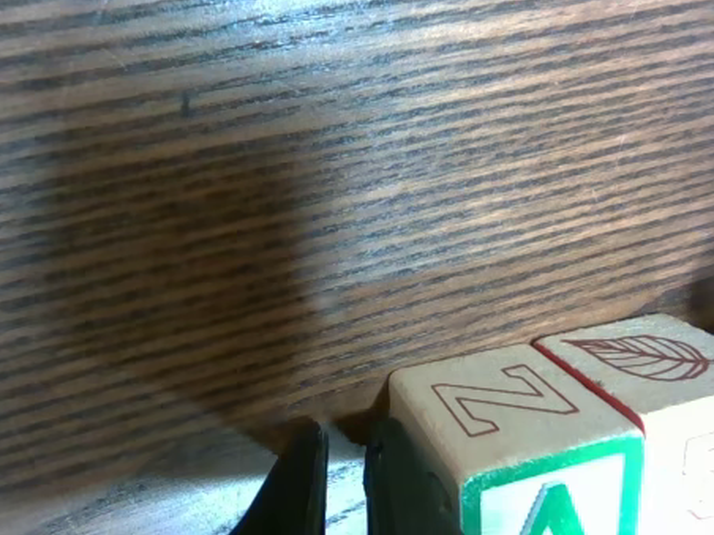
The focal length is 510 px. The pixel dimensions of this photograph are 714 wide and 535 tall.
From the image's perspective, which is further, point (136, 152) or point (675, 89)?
point (675, 89)

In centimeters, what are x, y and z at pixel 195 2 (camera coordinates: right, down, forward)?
(-2.3, -3.7, 7.1)

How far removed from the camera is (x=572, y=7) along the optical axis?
85 mm

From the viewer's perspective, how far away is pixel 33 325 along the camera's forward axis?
3.05 inches

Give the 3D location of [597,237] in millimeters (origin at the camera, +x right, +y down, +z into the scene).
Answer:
(46, -6, 100)

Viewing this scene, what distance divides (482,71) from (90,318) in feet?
0.245

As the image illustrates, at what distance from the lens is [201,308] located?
83 millimetres

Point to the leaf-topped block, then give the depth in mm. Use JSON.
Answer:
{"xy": [678, 414], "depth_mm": 78}

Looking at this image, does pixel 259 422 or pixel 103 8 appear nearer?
pixel 103 8

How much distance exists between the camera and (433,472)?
79 mm

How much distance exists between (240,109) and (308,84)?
0.011 m

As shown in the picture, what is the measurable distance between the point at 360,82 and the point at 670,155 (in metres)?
0.063

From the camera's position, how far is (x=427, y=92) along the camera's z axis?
83 millimetres

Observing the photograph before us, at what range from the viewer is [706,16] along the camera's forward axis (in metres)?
0.093

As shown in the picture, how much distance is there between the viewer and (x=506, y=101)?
0.286 ft

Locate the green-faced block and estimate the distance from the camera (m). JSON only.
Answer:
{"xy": [520, 453], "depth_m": 0.073}

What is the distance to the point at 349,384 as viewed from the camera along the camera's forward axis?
3.74 inches

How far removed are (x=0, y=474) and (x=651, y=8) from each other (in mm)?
136
